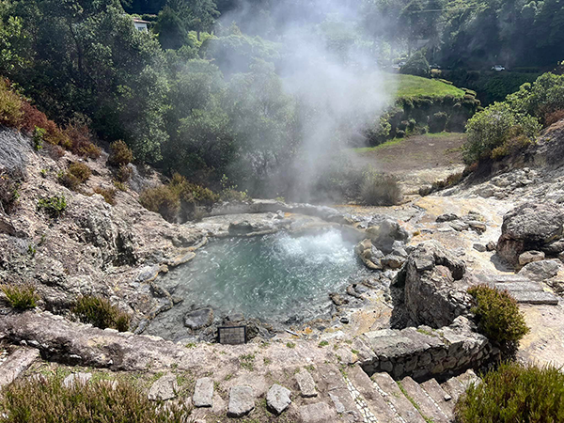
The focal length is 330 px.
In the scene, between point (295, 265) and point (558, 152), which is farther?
point (558, 152)

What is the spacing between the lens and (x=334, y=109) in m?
27.6

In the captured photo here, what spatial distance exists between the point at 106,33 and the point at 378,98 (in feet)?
90.9

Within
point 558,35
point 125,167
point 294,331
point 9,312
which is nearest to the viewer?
point 9,312

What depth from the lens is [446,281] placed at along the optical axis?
8.77m

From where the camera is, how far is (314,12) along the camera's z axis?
2793 inches

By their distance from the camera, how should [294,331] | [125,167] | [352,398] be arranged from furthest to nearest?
[125,167], [294,331], [352,398]

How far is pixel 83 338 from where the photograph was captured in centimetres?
648

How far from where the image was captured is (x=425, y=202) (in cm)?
1927

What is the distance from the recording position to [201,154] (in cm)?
2100

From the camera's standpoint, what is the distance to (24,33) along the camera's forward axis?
16.0 meters

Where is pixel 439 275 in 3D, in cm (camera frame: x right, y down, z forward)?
(431, 176, 895)

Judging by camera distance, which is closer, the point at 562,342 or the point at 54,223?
the point at 562,342

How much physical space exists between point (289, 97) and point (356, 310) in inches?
655

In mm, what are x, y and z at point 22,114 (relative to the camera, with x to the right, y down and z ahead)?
(-9548, -3574, 12008)

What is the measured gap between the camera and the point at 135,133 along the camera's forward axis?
60.8ft

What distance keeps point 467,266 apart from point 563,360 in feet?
16.0

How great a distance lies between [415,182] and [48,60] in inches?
978

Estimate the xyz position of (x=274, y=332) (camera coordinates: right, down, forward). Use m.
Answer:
(-0.22, 3.79, 10.27)

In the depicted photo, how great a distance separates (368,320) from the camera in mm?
10492

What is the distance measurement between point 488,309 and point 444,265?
2059 millimetres

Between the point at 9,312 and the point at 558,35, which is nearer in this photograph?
the point at 9,312

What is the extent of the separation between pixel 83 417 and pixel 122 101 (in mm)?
18217
